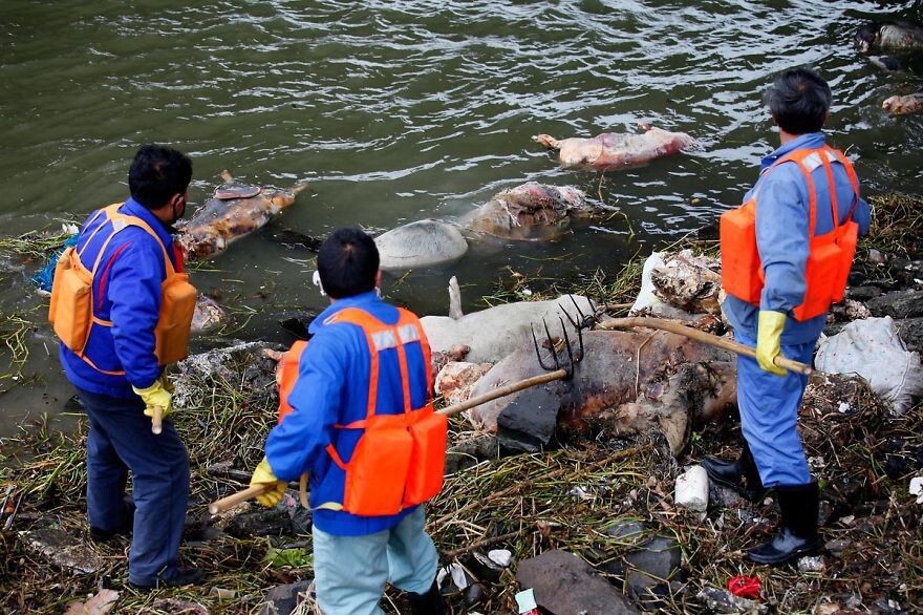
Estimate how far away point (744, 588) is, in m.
3.535
